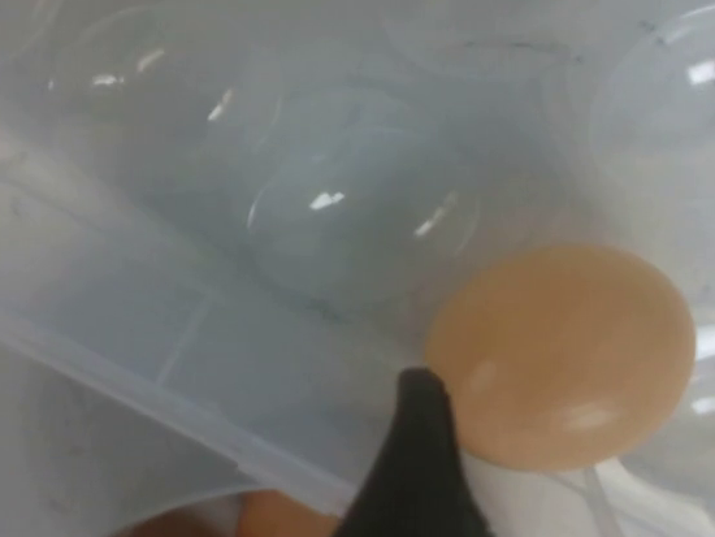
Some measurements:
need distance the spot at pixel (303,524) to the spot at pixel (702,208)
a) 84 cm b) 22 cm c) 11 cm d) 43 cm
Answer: c) 11 cm
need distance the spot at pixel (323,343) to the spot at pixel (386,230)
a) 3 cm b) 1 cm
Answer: a) 3 cm
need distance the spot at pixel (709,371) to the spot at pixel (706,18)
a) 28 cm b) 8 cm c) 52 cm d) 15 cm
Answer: b) 8 cm
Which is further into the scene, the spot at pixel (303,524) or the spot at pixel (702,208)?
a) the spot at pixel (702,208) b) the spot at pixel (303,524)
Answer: a) the spot at pixel (702,208)
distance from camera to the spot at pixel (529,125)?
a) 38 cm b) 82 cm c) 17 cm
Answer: c) 17 cm
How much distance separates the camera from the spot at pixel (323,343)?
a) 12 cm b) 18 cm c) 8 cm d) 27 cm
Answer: b) 18 cm
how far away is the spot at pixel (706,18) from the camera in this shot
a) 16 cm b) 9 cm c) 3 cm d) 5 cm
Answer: a) 16 cm
